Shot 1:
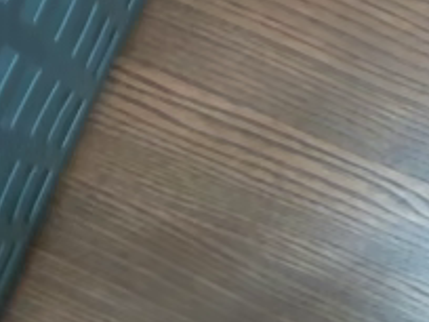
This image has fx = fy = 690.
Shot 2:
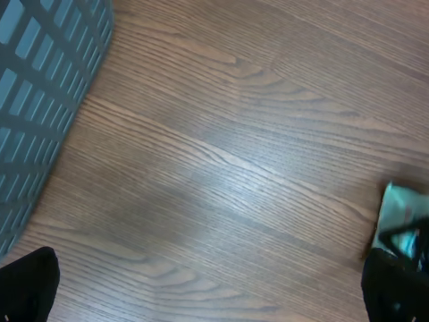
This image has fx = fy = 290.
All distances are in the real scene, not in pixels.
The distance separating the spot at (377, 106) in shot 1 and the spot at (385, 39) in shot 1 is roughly 38 mm.
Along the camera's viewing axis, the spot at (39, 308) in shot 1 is 389 mm out.
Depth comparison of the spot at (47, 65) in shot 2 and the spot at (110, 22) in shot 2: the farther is the spot at (110, 22) in shot 2.
